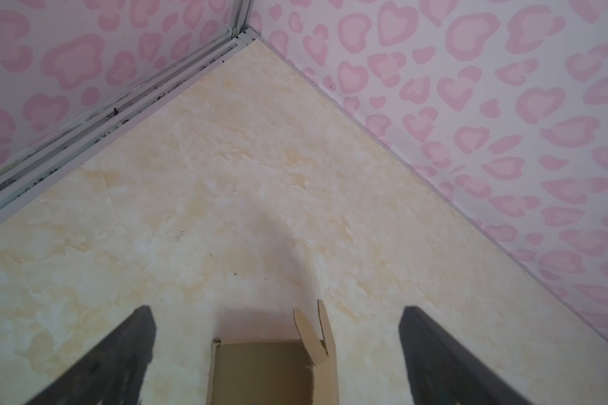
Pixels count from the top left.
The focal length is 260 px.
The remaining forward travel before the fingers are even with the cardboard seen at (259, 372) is 0.130 m.
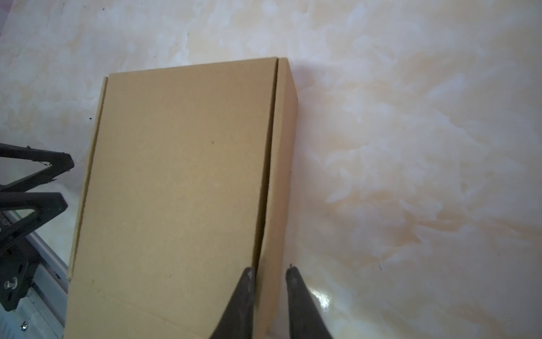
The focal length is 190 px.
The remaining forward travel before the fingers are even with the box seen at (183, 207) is 0.034 m.
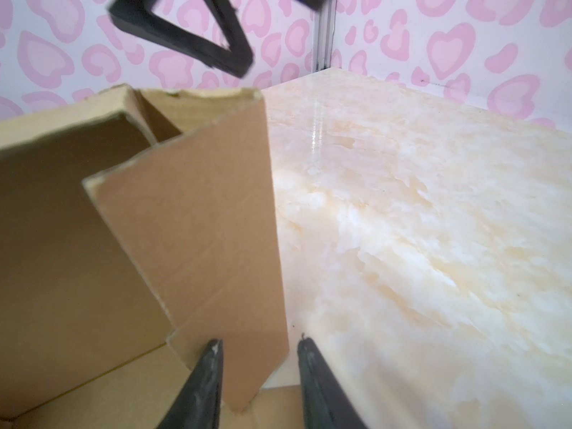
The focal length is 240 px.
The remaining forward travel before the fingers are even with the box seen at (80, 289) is 0.027 m.
